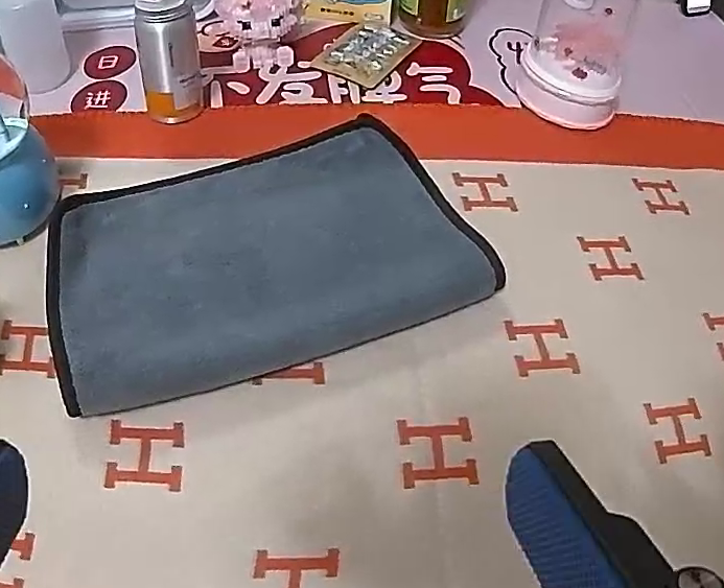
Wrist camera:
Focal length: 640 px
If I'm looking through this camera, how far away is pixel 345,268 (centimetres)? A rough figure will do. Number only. 43
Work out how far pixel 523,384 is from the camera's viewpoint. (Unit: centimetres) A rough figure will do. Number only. 41
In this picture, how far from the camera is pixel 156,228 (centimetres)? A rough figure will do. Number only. 45
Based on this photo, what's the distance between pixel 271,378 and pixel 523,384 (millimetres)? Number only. 162
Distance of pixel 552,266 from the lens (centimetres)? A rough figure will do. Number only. 47
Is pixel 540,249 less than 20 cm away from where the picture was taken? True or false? false
